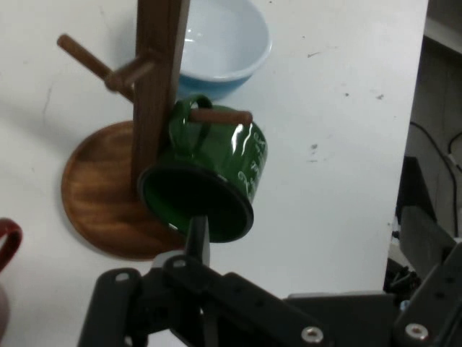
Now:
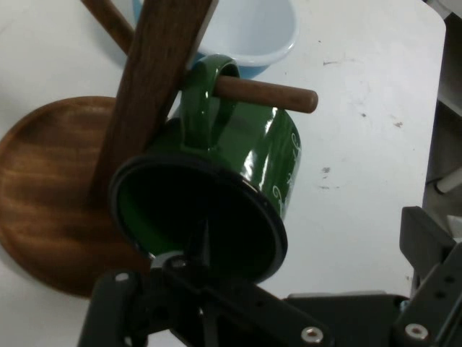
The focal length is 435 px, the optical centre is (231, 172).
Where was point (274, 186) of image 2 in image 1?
[239, 172]
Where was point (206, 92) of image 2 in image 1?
[184, 120]
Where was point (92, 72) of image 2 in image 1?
[121, 102]
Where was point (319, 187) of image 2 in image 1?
[307, 161]
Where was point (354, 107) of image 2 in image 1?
[337, 89]
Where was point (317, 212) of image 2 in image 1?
[307, 181]
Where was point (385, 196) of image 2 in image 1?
[367, 160]
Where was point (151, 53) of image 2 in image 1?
[146, 104]
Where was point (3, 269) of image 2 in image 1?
[82, 247]
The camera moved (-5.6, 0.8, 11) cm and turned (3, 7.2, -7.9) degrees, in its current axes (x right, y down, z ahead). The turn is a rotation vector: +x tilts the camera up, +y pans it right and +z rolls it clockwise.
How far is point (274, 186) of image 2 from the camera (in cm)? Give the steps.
Match in image 1: (239, 172)
Lens distortion: small
Corrected for the turn = (239, 172) rotated by (-3, -7.2, 7.9) degrees = (183, 192)
Disparity in x = 183 - 274 = -91 px
Pixels from centre = 183 - 231 = -48 px
Depth = (focal length * move right - pixels from centre * move ahead) / disparity = (435 * (-5.6) - (-48) * 11) / (-91) = (-2436 - (-528)) / (-91) = -1908 / (-91) = 21.0 cm
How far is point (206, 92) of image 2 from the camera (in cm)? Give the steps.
Match in image 1: (184, 120)
Lens distortion: small
Corrected for the turn = (184, 120) rotated by (-3, -7.2, 7.9) degrees = (134, 132)
Disparity in x = 134 - 206 = -72 px
Pixels from centre = 134 - 231 = -97 px
Depth = (focal length * move right - pixels from centre * move ahead) / disparity = (435 * (-5.6) - (-97) * 11) / (-72) = (-2436 - (-1067)) / (-72) = -1369 / (-72) = 19.0 cm
